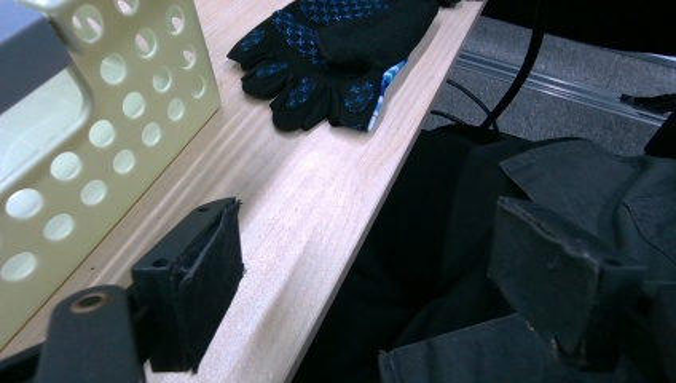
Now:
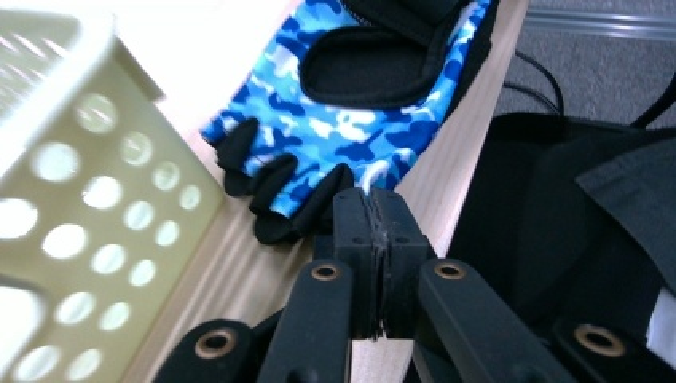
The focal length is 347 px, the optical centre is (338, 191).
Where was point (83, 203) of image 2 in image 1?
[132, 42]
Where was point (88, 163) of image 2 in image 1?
[143, 10]
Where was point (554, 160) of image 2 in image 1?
[485, 150]
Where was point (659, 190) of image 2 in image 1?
[556, 175]
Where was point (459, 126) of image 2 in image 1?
[418, 82]
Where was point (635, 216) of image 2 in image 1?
[538, 191]
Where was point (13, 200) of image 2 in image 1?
[94, 10]
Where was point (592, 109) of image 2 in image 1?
hidden
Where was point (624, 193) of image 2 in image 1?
[532, 175]
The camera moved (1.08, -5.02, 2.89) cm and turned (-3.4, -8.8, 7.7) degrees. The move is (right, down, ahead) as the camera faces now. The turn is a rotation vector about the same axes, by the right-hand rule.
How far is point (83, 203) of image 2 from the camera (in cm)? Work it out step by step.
Match in image 1: (132, 42)
Lens distortion: small
Without the rotation = (132, 42) rotated by (3.4, 8.8, -7.7) degrees = (177, 54)
Shift in y = 54 - 203 = -149 px
Pixels from centre = 54 - 191 = -137 px
Depth = (focal length * move down - pixels from centre * move ahead) / shift = (347 * (-5.02) - (-137) * 2.89) / (-149) = (-1741.94 - (-395.93)) / (-149) = -1346.01 / (-149) = 9.0 cm
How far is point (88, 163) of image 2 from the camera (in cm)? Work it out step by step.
Match in image 1: (143, 10)
Lens distortion: small
Without the rotation = (143, 10) rotated by (3.4, 8.8, -7.7) degrees = (181, 21)
Shift in y = 21 - 163 = -142 px
Pixels from centre = 21 - 191 = -170 px
Depth = (focal length * move down - pixels from centre * move ahead) / shift = (347 * (-5.02) - (-170) * 2.89) / (-142) = (-1741.94 - (-491.3)) / (-142) = -1250.64 / (-142) = 8.8 cm
